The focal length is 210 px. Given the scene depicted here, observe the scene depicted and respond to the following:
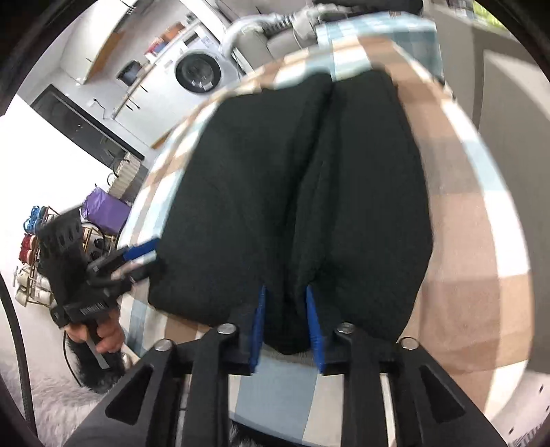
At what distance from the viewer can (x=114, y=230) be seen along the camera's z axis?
1348 millimetres

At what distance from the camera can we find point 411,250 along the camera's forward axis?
13.9cm

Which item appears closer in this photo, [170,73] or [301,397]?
[301,397]

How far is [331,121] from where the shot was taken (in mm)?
213

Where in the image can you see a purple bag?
(102, 209)

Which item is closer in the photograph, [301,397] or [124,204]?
[301,397]

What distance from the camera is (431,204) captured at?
0.160m

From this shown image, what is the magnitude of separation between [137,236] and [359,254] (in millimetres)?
483

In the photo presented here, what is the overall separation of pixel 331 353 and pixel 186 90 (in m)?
2.457

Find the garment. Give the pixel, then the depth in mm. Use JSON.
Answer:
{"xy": [361, 189], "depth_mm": 170}

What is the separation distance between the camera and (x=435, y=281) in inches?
5.36

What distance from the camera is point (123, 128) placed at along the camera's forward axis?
2072 mm

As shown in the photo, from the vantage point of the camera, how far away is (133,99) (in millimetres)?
1686

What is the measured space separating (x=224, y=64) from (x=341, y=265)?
2153 mm

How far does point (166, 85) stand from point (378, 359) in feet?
8.702

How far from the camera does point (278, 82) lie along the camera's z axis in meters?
0.398

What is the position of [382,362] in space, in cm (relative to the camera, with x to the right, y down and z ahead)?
(3.6, 4.6, 6.2)

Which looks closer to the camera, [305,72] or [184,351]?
[184,351]

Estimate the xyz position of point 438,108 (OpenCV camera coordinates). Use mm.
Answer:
(204, -171, 185)
